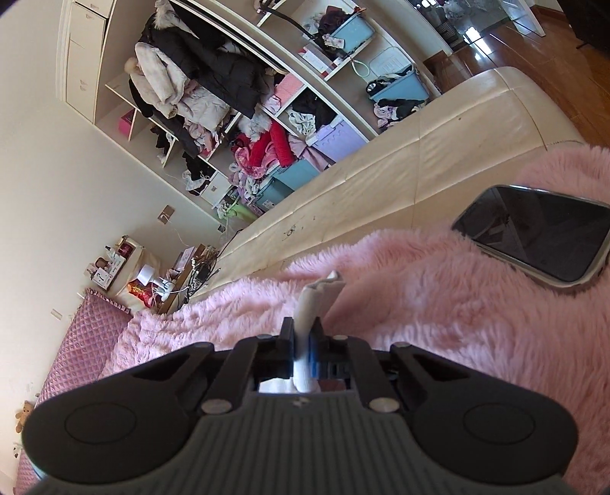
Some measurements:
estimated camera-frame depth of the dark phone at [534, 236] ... 0.15 m
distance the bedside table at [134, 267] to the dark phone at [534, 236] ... 2.18 m
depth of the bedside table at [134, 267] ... 1.84 m
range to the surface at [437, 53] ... 1.82 m
